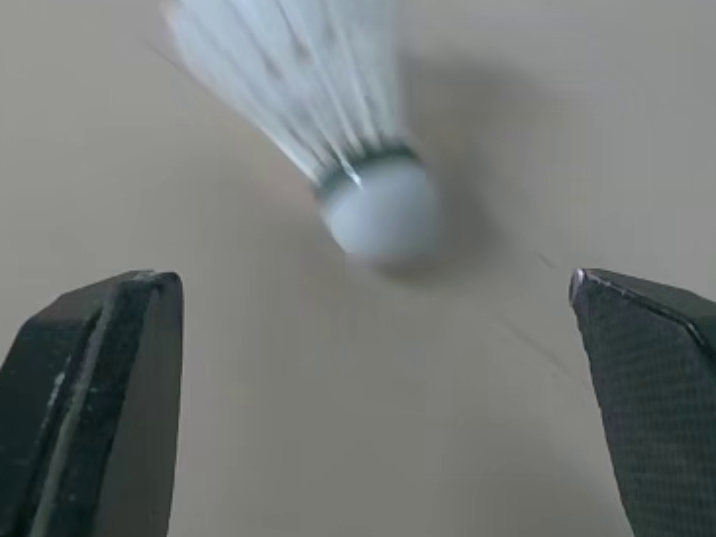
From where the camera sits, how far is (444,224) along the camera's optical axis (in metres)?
0.181

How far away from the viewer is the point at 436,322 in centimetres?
15.8

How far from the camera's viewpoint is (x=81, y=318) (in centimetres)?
7.4

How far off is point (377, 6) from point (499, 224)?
6.1 centimetres

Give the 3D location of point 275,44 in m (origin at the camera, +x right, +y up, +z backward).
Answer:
(-0.020, 0.053, -0.177)

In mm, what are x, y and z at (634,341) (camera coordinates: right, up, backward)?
(31, -8, -88)

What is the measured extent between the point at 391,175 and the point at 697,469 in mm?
106

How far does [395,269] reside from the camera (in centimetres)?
17.1

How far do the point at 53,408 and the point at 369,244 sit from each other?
0.372ft

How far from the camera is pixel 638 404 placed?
0.285 feet

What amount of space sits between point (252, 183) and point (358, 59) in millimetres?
40

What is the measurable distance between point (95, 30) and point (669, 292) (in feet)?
0.638

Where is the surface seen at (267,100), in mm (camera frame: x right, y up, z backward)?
(-21, 39, -176)

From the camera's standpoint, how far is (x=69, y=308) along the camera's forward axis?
75 mm

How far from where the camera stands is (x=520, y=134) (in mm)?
201

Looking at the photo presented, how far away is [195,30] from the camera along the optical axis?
0.182 metres

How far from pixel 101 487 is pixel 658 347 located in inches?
2.23

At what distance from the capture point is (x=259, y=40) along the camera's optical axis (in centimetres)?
17.7
